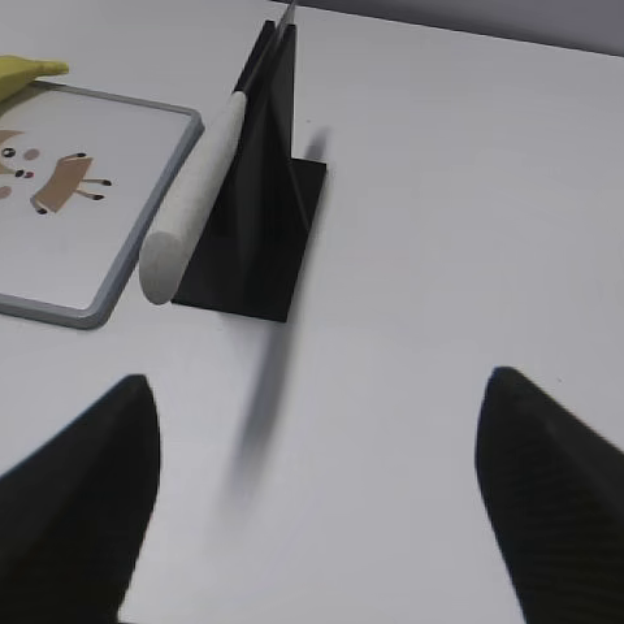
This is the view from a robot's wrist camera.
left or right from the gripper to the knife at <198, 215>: left
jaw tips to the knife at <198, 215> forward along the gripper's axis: 0.171 m
